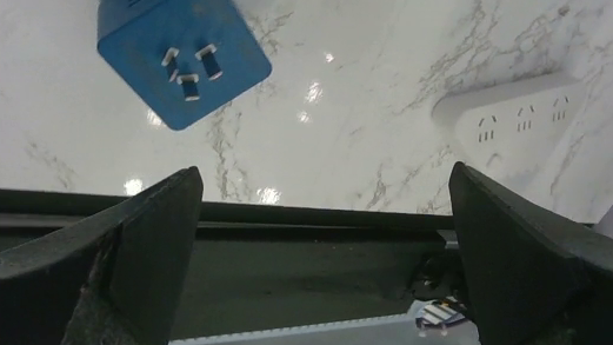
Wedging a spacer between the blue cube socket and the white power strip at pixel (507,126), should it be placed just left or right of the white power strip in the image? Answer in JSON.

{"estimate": "left"}

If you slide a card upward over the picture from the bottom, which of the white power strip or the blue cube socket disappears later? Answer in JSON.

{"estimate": "the blue cube socket"}

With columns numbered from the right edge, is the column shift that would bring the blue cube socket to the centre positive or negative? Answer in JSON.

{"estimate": "negative"}

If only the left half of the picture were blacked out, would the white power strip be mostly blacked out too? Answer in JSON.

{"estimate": "no"}

